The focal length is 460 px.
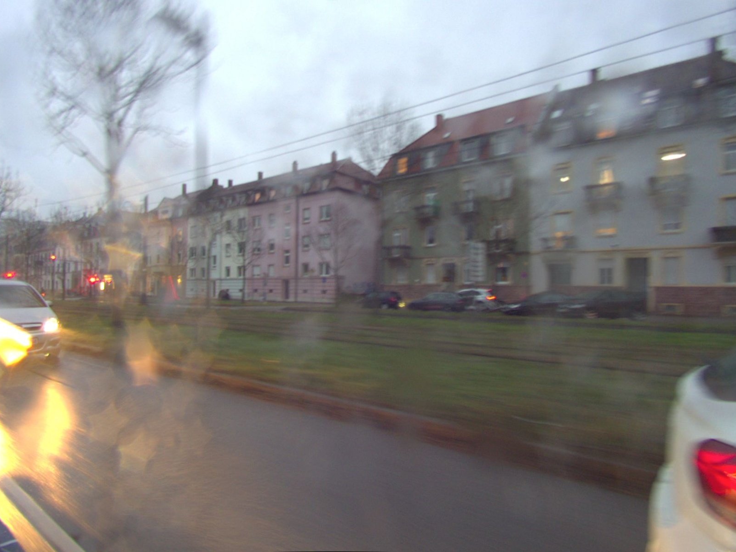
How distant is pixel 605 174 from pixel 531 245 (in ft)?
22.6

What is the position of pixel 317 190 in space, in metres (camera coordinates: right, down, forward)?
(-5.73, -9.38, 51.32)

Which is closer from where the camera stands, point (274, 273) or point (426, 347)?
point (426, 347)

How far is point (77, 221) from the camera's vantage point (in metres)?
44.8

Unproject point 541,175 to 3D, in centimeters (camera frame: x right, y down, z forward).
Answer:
(1337, -754, 3672)

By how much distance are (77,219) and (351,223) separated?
28444 millimetres

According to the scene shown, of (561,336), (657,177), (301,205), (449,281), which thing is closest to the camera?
(561,336)

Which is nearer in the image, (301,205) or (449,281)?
(449,281)

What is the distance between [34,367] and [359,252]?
4463 cm

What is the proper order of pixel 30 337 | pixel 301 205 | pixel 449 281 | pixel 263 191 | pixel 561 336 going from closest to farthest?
pixel 30 337 < pixel 561 336 < pixel 449 281 < pixel 301 205 < pixel 263 191

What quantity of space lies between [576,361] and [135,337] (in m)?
9.46

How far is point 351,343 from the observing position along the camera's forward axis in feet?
36.4

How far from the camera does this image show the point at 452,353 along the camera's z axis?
9.61m

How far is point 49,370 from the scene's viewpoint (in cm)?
883

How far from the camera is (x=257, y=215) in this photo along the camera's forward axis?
57.6 m

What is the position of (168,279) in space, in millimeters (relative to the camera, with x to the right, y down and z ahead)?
(-31671, 531, 70550)

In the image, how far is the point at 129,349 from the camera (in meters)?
9.26

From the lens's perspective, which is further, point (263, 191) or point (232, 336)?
point (263, 191)

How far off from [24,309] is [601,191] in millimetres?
35006

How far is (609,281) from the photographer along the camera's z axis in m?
34.1

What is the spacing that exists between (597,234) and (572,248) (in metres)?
1.88

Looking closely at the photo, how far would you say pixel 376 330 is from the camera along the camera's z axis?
49.0 feet

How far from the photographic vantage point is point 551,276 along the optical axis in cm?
3603
